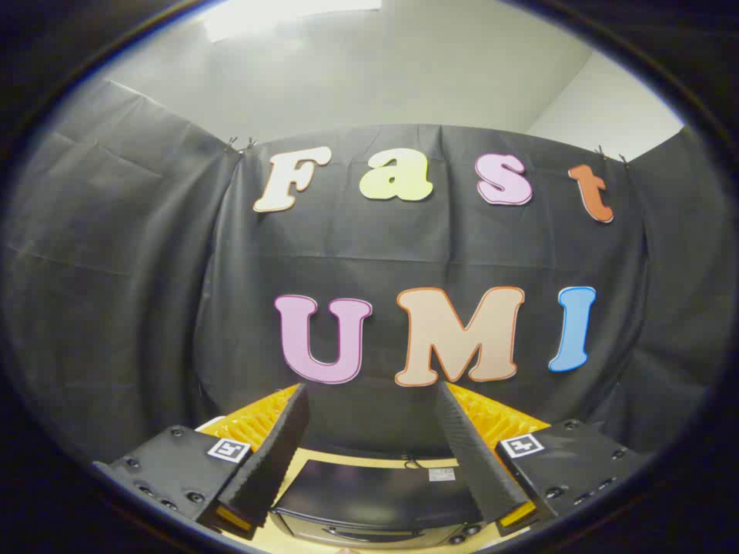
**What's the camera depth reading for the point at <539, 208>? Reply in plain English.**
The depth is 66.1 cm.

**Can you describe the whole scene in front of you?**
Your two gripper fingers, with yellow inner parts and black-and-white markers, reach in from the bottom over a light yellowish surface with a black appliance-like box on it. Beyond them, a black curtain holds colourful letters spelling "Fast UMI". A pale wall and a bright light show above the curtain.

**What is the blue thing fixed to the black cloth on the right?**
A letter I

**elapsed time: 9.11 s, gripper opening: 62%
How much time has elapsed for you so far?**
9.11 s

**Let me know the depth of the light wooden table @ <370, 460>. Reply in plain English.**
Looks like 56.2 cm.

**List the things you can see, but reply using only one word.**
Letters

